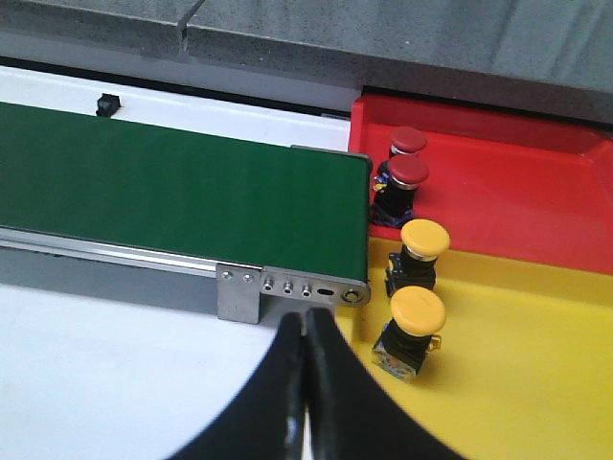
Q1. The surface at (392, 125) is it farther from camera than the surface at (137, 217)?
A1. yes

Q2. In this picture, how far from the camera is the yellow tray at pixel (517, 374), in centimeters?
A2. Approximately 37.3 cm.

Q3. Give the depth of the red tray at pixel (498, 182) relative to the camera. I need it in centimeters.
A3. It's roughly 54.9 cm from the lens.

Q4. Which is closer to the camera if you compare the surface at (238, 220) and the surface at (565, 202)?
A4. I'd say the surface at (238, 220).

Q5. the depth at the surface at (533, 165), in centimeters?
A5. Its depth is about 57.9 cm.

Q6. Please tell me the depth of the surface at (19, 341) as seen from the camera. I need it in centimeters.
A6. It's 35.9 cm away.

